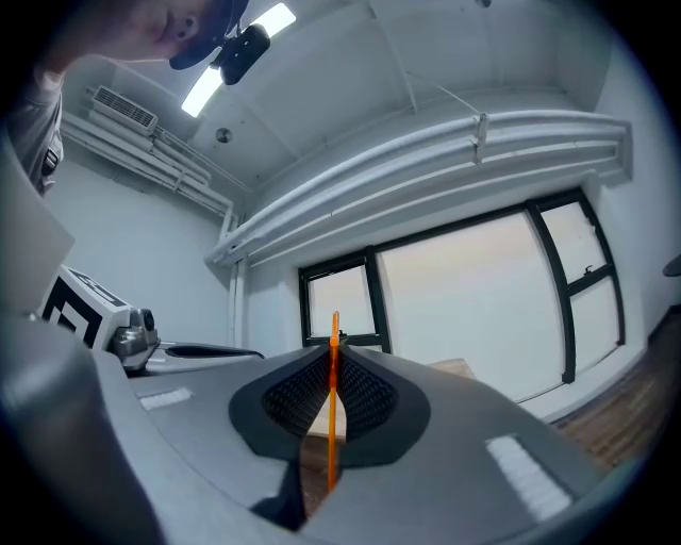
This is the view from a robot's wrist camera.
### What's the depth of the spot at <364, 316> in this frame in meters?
The camera is separated from the spot at <364, 316> by 1.47m.

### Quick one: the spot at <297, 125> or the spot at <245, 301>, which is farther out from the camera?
Seen from the camera, of the spot at <245, 301> and the spot at <297, 125> the further one is the spot at <245, 301>.

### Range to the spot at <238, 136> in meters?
Along the camera's viewing axis, the spot at <238, 136> is 1.45m out.

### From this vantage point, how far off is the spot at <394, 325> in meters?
From the look of it, the spot at <394, 325> is 1.34m from the camera.

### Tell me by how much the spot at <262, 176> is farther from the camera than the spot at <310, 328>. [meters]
How much farther the spot at <262, 176> is than the spot at <310, 328> from the camera: 0.39m.

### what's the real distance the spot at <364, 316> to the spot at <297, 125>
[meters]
The estimated distance from the spot at <297, 125> to the spot at <364, 316> is 2.24m.

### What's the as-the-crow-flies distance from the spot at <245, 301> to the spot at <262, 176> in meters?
The real-world distance between the spot at <245, 301> and the spot at <262, 176> is approximately 1.83m.

